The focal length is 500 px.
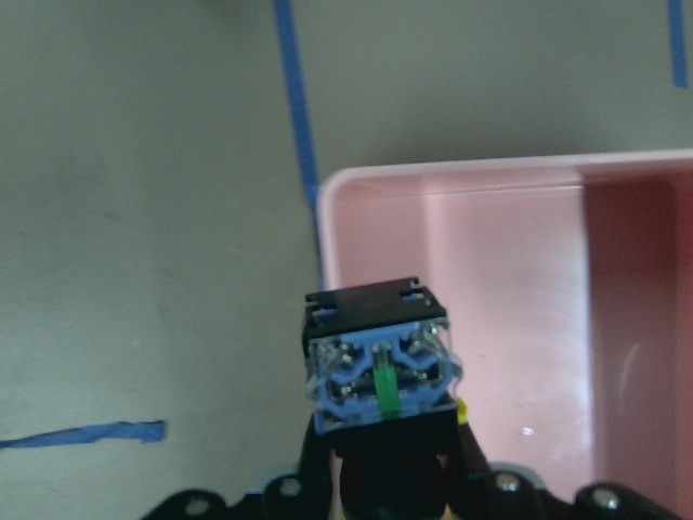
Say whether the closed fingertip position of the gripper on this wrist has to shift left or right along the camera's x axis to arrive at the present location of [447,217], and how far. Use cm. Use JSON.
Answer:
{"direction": "right", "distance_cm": 4.5}

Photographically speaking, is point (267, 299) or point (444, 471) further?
point (267, 299)

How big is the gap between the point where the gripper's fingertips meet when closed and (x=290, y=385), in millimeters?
137

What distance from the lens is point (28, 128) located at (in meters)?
0.259

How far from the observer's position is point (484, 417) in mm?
304

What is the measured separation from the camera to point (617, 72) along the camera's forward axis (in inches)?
11.65

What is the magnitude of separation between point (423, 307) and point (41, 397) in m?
0.246

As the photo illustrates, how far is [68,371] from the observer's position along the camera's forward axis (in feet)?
0.897

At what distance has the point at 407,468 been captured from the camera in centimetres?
12.2

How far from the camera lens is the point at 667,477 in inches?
12.73

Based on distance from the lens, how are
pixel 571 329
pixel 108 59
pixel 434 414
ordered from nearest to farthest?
pixel 434 414 → pixel 108 59 → pixel 571 329

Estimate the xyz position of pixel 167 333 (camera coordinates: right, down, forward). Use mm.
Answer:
(-100, 39, 278)

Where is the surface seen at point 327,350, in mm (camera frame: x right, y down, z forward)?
(-5, 21, 117)

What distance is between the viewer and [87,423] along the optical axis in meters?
0.277

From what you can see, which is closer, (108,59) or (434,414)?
(434,414)

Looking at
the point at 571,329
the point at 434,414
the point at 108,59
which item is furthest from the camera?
the point at 571,329

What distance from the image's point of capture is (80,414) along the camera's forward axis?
0.907 feet

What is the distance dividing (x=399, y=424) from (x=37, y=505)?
263mm

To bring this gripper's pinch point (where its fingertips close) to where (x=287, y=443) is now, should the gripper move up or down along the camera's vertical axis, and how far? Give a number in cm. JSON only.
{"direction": "down", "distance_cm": 4.8}

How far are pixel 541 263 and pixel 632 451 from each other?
0.452 feet

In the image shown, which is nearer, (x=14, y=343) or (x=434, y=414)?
(x=434, y=414)

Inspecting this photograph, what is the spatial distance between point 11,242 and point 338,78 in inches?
7.65

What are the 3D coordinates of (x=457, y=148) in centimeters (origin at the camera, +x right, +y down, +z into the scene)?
(6.3, -6.5, 28.8)

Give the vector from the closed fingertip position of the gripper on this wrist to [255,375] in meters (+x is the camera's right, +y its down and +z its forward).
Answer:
(-0.065, 0.007, 0.126)

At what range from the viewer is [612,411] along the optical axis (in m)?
0.314

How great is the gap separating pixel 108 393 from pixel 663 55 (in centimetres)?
37.6

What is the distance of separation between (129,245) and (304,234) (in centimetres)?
9.4
